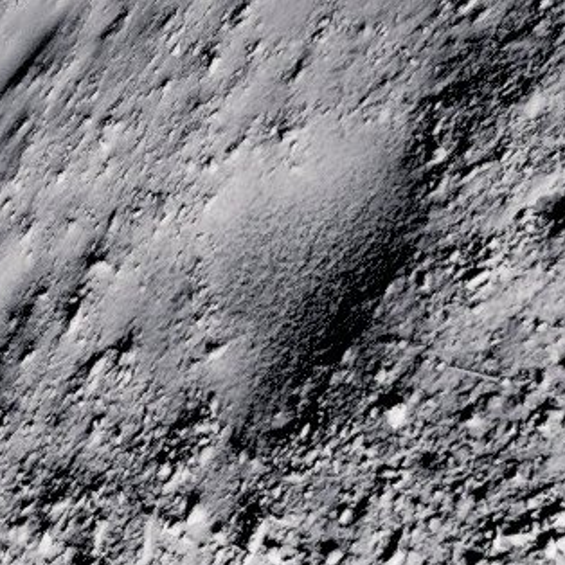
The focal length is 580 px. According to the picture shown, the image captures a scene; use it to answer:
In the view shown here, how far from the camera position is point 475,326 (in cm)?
140

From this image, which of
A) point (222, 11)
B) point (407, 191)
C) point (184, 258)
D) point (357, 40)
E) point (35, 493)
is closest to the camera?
point (407, 191)

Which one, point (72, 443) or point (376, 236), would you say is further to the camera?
point (72, 443)

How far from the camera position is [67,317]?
2.70 m

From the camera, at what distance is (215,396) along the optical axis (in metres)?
1.91

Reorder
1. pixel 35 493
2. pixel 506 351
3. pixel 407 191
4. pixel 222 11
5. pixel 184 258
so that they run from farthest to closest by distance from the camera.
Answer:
pixel 222 11 > pixel 35 493 > pixel 184 258 > pixel 407 191 > pixel 506 351

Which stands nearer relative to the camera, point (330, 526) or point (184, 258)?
point (330, 526)

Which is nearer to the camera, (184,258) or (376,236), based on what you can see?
(376,236)

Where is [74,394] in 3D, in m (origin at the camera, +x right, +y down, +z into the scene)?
(-0.86, 0.45, 2.45)

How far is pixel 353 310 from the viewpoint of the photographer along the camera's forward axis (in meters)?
1.65

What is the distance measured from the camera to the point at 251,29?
248cm

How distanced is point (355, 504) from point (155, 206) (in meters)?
1.55

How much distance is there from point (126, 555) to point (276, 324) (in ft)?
2.93

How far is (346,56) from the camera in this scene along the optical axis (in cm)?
201

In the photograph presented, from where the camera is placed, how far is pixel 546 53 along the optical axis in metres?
1.49

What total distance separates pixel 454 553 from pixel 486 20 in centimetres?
143

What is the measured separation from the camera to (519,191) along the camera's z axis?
1427mm

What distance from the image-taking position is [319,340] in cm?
170

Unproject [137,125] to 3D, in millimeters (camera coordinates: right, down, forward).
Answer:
(-737, -811, 2878)

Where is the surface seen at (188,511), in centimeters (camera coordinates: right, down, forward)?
(-29, 69, 184)

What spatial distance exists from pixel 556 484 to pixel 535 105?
0.92 m

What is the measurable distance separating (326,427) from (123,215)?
1.55 meters

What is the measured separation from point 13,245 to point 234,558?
96.7 inches
